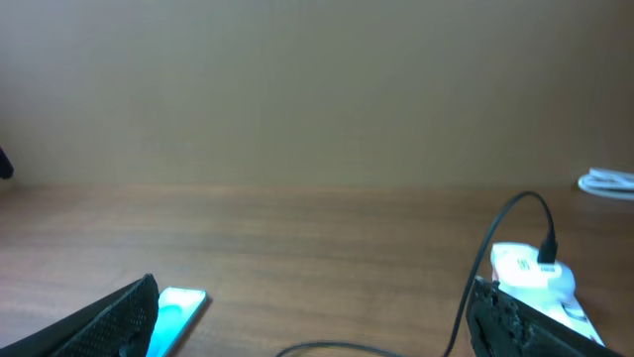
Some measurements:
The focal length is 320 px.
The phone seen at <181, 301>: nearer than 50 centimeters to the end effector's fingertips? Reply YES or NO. YES
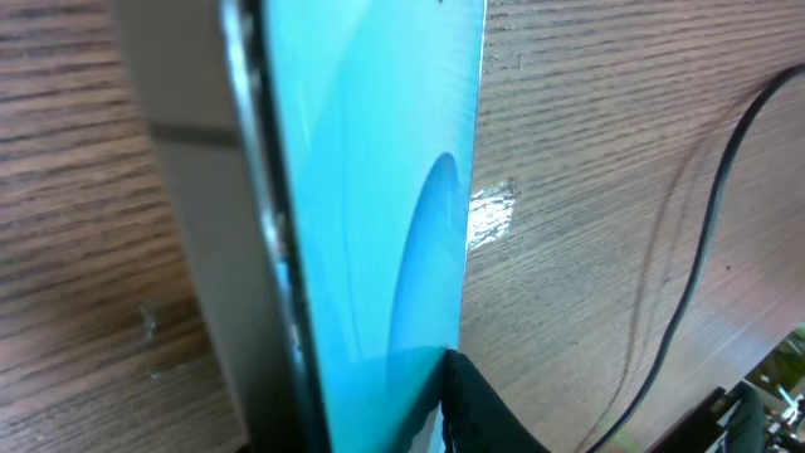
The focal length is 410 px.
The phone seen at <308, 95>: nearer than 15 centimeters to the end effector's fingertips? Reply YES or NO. YES
